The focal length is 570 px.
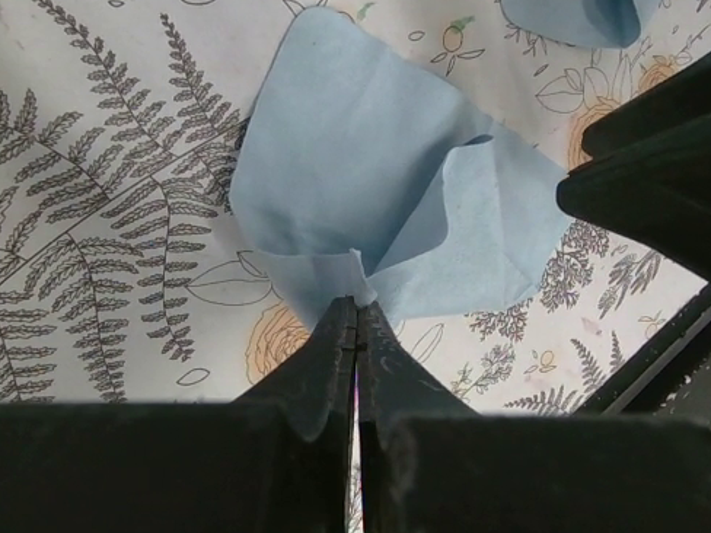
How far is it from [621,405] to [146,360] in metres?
0.232

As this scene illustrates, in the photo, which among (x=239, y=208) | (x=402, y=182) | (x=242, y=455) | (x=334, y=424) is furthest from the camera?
(x=402, y=182)

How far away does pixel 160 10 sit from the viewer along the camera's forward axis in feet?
0.462

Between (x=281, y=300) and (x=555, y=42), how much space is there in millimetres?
139

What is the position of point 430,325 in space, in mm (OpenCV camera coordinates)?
(28, 21, 209)

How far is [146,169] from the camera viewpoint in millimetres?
149

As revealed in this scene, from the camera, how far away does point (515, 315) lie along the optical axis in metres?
0.230

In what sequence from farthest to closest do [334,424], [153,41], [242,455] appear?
[153,41] → [334,424] → [242,455]

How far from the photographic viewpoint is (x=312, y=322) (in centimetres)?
16.8

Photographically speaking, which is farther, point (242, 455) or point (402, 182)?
point (402, 182)

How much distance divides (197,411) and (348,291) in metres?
0.118

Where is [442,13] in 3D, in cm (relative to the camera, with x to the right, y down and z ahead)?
(2.8, -8.2, 18.0)

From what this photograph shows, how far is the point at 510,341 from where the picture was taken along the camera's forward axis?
0.233 meters

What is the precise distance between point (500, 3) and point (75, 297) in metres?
0.163

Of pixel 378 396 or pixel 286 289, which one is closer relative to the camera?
pixel 378 396

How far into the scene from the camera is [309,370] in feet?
0.314

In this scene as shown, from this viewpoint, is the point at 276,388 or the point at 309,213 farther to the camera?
the point at 309,213

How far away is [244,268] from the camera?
0.554 ft

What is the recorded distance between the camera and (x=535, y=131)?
212mm

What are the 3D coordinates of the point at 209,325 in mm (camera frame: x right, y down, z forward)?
(-43, 17, 168)

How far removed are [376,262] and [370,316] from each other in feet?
0.186

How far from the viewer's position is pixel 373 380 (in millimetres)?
91

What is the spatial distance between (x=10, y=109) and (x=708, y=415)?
0.368 metres
